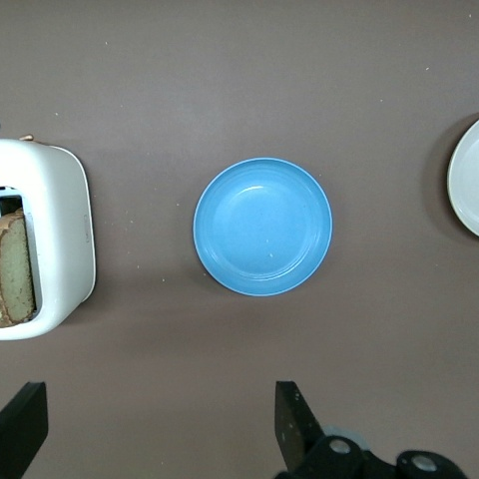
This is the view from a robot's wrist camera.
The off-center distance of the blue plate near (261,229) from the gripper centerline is 119 millimeters to the right.
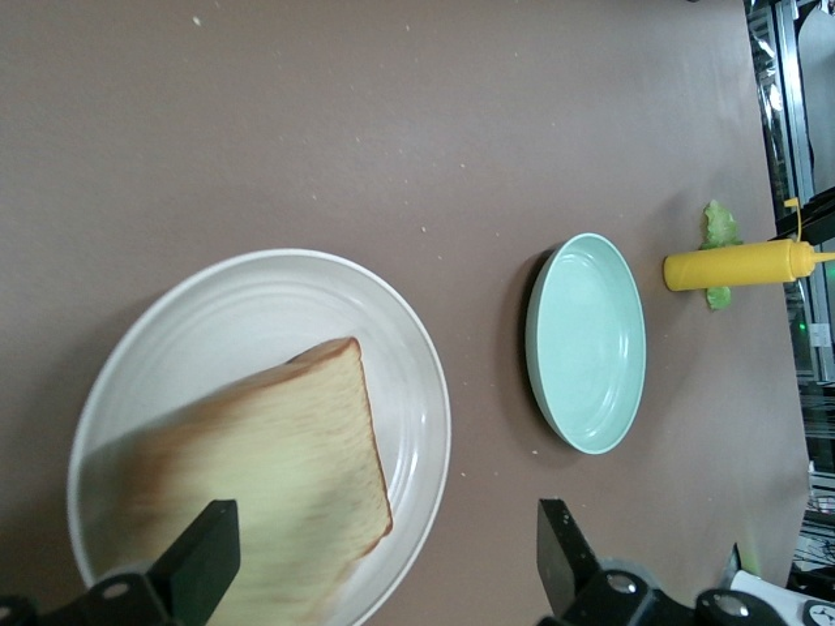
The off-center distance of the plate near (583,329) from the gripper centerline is 165 millimeters to the right.
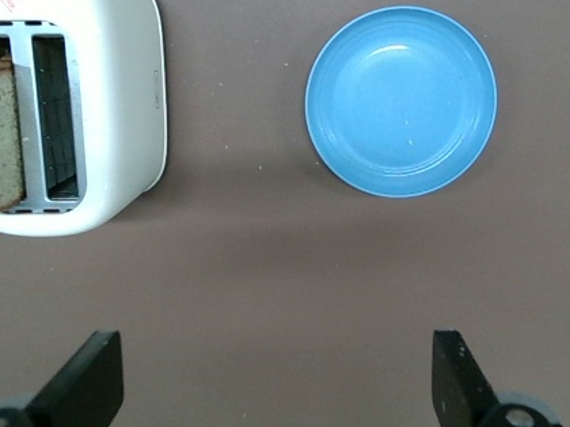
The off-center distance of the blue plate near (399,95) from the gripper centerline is 101 millimeters to the right.
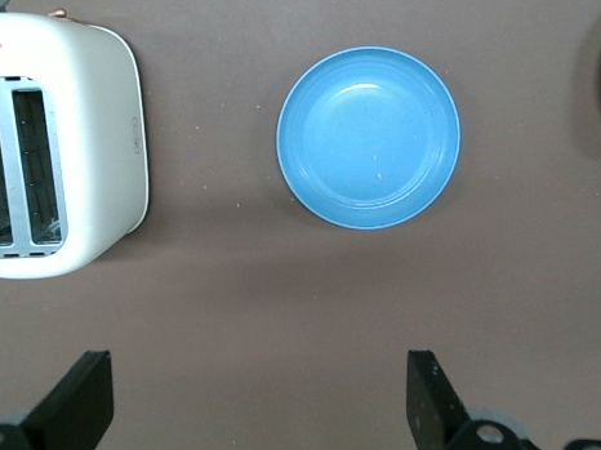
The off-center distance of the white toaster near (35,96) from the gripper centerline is 207 millimeters to the left.
